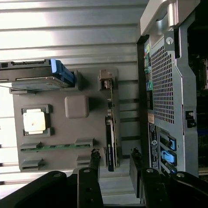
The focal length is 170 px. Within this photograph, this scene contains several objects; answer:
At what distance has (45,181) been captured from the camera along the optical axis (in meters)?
0.091

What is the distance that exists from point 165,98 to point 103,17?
22.4 cm

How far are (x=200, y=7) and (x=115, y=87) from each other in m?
0.190

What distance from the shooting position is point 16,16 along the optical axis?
358 mm

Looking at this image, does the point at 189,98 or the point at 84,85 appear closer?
the point at 189,98

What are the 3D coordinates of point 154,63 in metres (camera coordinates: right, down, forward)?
(0.086, -0.068, 0.289)

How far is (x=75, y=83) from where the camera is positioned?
0.317 meters

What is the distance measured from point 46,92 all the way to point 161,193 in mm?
315

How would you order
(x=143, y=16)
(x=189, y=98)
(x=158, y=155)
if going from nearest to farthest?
(x=189, y=98) → (x=143, y=16) → (x=158, y=155)

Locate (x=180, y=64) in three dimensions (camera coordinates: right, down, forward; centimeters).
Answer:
(9.4, -4.8, 20.6)

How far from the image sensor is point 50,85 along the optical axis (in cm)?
27.9

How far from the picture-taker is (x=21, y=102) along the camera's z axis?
0.352 metres

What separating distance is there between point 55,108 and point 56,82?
120mm

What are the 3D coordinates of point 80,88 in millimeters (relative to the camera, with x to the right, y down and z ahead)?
(-47, -30, 339)

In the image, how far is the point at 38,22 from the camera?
0.358m

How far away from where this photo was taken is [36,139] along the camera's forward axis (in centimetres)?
35.2

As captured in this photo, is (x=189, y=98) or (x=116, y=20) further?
(x=116, y=20)

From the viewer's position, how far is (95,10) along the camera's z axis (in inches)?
14.04

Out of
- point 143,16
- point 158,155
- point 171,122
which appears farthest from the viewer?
point 158,155

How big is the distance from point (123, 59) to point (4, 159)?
330 millimetres

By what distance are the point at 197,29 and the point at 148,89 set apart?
6.25 inches

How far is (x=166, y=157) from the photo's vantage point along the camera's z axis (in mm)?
237
